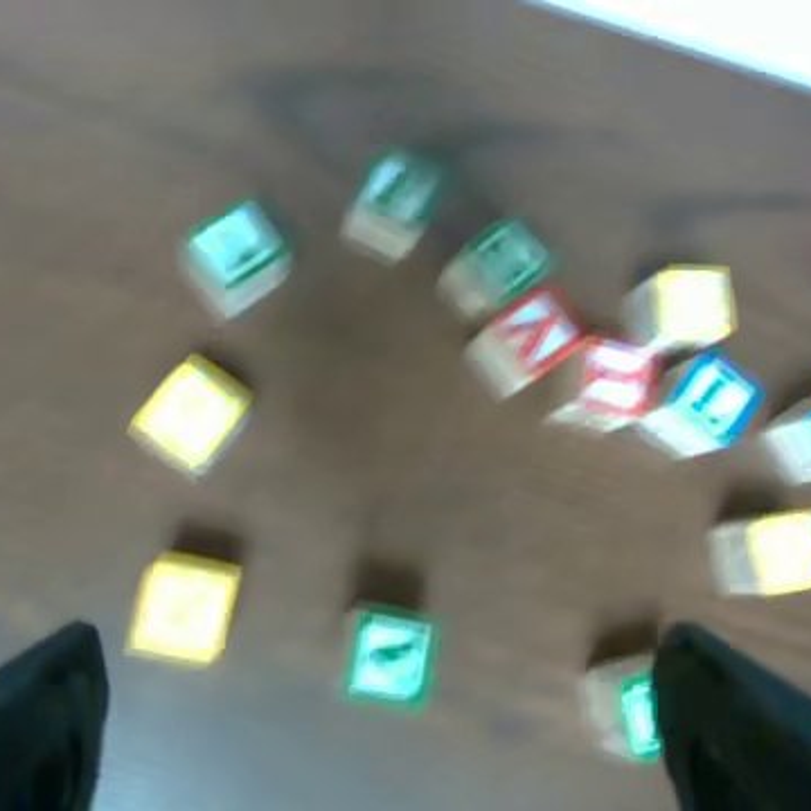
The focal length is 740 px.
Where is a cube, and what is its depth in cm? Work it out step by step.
Location: (192, 584)
Opposite edges: (172, 660), (195, 556)
Apparent span = sqrt((195 - 172)**2 + (660 - 556)**2) = 107 px
Actual span ~ 3.6 cm
Depth = focal length * actual span / apparent span = 740 * 3.6 / 107 = 24.9 cm
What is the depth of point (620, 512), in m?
0.32
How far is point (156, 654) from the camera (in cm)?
28.0
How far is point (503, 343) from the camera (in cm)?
29.8
